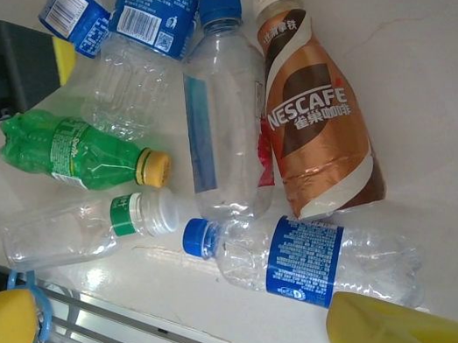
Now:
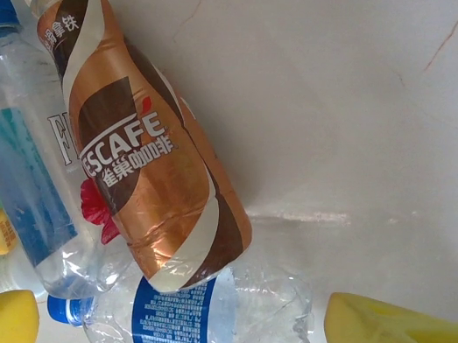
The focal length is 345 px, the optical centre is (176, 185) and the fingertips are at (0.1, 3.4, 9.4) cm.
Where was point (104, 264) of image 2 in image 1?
[255, 201]
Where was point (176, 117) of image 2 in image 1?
[353, 96]
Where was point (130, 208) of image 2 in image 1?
[313, 145]
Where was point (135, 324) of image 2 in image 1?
[273, 247]
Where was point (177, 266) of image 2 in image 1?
[339, 191]
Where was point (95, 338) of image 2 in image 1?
[227, 261]
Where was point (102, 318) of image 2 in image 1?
[242, 242]
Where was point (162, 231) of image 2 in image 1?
[334, 164]
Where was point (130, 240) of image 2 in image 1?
[301, 171]
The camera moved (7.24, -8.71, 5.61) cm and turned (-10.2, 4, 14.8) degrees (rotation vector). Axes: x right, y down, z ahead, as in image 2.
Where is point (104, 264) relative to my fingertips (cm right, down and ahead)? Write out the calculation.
Same point in image 1: (255, 201)
Lens distortion: small
Without the rotation = (255, 201) rotated by (10.2, -4, -14.8) degrees = (225, 122)
Parallax in y = 122 - 264 = -142 px
Pixels from centre = 122 - 185 = -63 px
Depth = (focal length * move down - pixels from centre * move ahead) / parallax = (345 * (-8.71) - (-63) * 5.61) / (-142) = (-3004.95 - (-353.43)) / (-142) = -2651.52 / (-142) = 18.7 cm
Right of the camera = (x - centre x) * depth / focal length = (104 - 176) * 18.7 / 345 = -3.9 cm
Down from the camera = (y - centre y) * depth / focal length = (264 - 185) * 18.7 / 345 = 4.3 cm
Offset = (right, down, depth) - fingertips = (-3.9, 4.3, 18.7) - (0.1, 3.4, 9.4) = (-4.0, 0.9, 9.3) cm
Would closing now pinch that exact spot? no
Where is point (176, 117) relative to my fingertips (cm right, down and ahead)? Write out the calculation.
Same point in image 1: (353, 96)
Lens distortion: small
Without the rotation = (353, 96) rotated by (10.2, -4, -14.8) degrees = (298, -11)
Parallax in y = -11 - 117 = -128 px
Pixels from centre = -11 - 185 = -196 px
Depth = (focal length * move down - pixels from centre * move ahead) / parallax = (345 * (-8.71) - (-196) * 5.61) / (-128) = (-3004.95 - (-1099.56)) / (-128) = -1905.39 / (-128) = 14.9 cm
Right of the camera = (x - centre x) * depth / focal length = (176 - 176) * 14.9 / 345 = 0.0 cm
Down from the camera = (y - centre y) * depth / focal length = (117 - 185) * 14.9 / 345 = -2.9 cm
Offset = (right, down, depth) - fingertips = (0.0, -2.9, 14.9) - (0.1, 3.4, 9.4) = (-0.1, -6.3, 5.5) cm
Would closing now pinch that exact spot? no
